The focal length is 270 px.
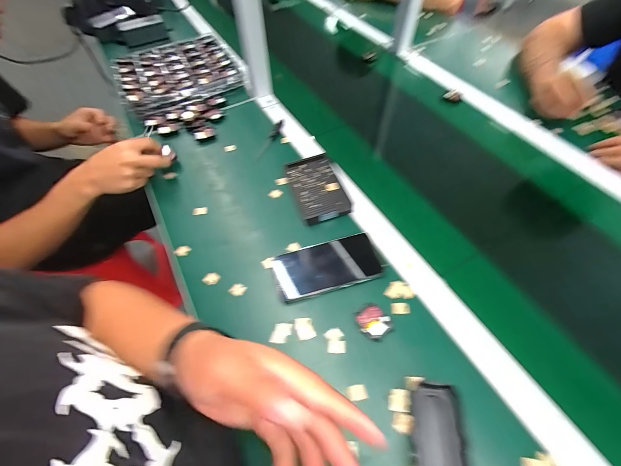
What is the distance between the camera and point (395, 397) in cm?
33.4

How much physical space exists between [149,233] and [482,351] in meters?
1.233

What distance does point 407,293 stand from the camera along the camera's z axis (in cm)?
40.1

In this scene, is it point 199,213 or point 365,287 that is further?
point 199,213

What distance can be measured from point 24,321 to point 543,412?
0.539 m

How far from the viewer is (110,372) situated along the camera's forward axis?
0.227m

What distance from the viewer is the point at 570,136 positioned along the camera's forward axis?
23.97 inches

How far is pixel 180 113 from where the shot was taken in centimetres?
63.3

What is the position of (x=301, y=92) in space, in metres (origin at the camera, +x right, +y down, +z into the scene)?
(-0.024, -0.368, 0.711)

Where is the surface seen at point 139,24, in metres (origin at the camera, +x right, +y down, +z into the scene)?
(-0.521, -0.635, 0.826)

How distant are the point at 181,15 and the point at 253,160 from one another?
0.743 m

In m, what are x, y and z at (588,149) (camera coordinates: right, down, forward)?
(0.577, -0.173, 0.564)

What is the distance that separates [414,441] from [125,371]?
31.2 cm

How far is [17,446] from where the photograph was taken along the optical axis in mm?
151

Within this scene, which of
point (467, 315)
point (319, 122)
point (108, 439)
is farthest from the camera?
point (319, 122)

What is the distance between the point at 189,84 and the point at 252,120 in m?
0.180

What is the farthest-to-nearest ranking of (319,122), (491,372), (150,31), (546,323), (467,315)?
1. (150,31)
2. (319,122)
3. (546,323)
4. (467,315)
5. (491,372)

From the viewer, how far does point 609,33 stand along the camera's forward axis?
0.696 metres

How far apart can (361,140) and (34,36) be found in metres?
1.195

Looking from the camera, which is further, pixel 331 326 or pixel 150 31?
pixel 150 31

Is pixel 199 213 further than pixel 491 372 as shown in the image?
Yes

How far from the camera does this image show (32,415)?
0.541 ft

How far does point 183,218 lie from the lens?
48.4 cm
